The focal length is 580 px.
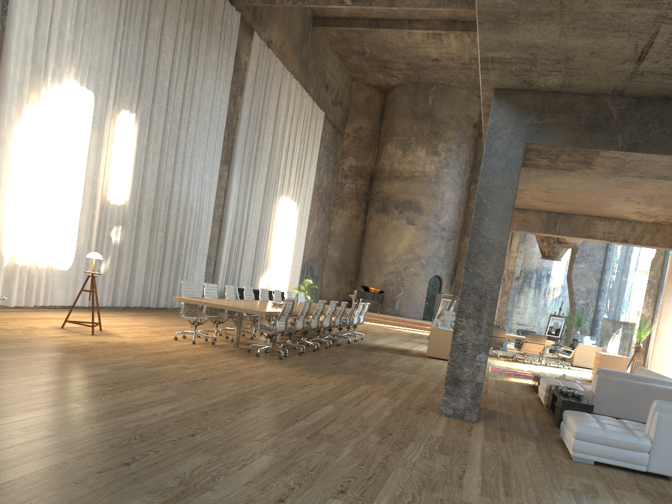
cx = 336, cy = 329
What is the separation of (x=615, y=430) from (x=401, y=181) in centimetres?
2395

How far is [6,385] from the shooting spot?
5.19m

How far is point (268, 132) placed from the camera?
780 inches

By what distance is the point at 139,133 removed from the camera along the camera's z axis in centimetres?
1315

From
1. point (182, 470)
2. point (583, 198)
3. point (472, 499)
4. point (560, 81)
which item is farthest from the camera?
point (583, 198)

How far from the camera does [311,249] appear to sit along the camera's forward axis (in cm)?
2697

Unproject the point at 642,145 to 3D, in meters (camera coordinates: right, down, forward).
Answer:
(3.32, -2.00, 6.25)

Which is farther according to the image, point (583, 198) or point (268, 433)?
point (583, 198)

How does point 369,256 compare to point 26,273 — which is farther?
point 369,256

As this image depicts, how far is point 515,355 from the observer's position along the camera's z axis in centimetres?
1884

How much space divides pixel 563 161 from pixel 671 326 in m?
8.08

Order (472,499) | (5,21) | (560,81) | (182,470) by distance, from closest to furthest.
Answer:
1. (182,470)
2. (472,499)
3. (560,81)
4. (5,21)

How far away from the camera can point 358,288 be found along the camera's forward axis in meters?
29.9

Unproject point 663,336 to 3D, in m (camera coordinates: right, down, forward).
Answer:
(7.50, 0.15, 13.22)

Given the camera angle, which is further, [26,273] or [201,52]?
[201,52]

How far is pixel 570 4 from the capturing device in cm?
463

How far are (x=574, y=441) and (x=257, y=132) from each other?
1612cm

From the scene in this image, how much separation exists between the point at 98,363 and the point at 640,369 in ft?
30.1

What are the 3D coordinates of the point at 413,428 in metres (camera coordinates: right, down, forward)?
(0.80, 1.02, 5.99)

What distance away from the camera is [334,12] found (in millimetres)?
21854

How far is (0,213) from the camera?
9.98m

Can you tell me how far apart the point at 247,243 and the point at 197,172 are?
4.19 metres

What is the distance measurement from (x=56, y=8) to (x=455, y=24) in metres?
15.2
